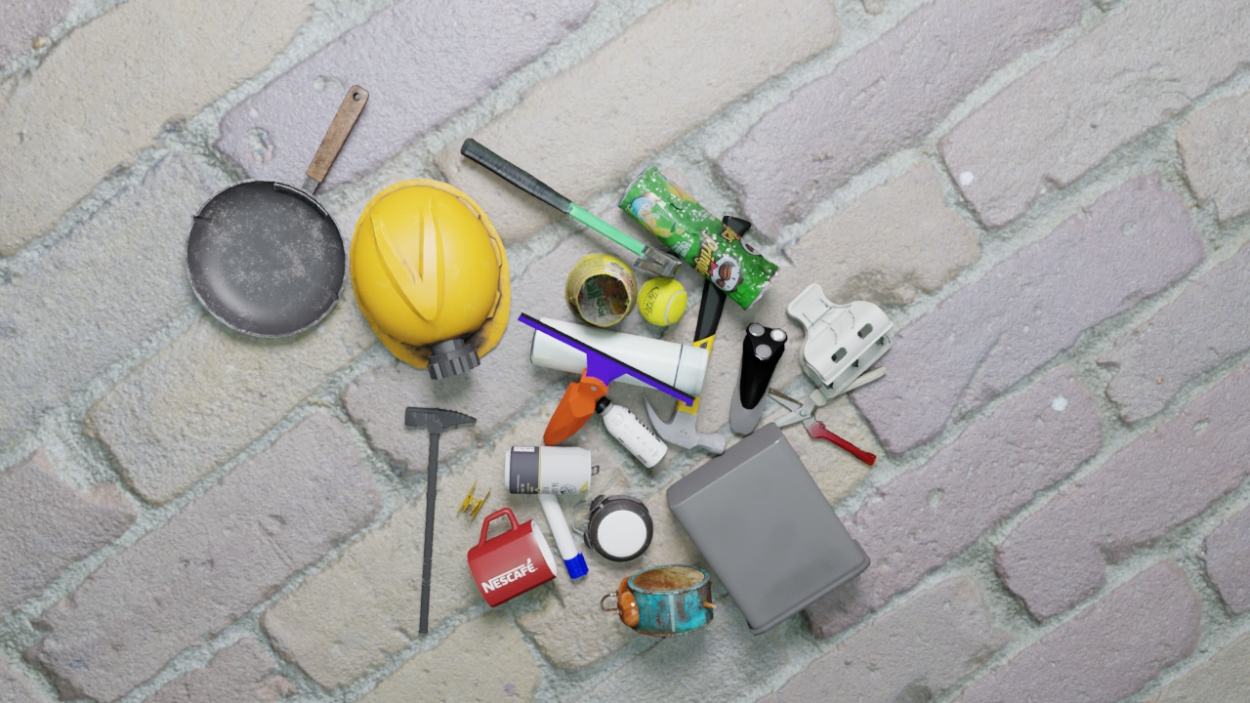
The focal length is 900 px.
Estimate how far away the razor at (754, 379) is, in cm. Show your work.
Opposite edges: (767, 326), (740, 436)
Actual size parallel to the image plane ≈ 15.5 cm
Apparent size = √((767 − 740)² + (436 − 326)²) = 113 px
Depth = focal length × actual size ÷ apparent size = 900 × 15.5 ÷ 113 = 123.5 cm
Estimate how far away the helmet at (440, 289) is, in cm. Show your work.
Opposite edges: (433, 179), (433, 374)
Actual size parallel to the image plane ≈ 24.6 cm
Apparent size = 374 − 179 = 195 px
Depth = focal length × actual size ÷ apparent size = 900 × 24.6 ÷ 195 = 113.5 cm
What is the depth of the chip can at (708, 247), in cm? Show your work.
Opposite edges: (631, 182), (765, 289)
Actual size parallel to the image plane ≈ 22.3 cm
Apparent size = √((765 − 631)² + (289 − 182)²) = 171 px
Depth = focal length × actual size ÷ apparent size = 900 × 22.3 ÷ 171 = 117.4 cm
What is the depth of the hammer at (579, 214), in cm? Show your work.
Opposite edges: (461, 148), (674, 272)
Actual size parallel to the image plane ≈ 31.8 cm
Apparent size = √((674 − 461)² + (272 − 148)²) = 246 px
Depth = focal length × actual size ÷ apparent size = 900 × 31.8 ÷ 246 = 116.3 cm
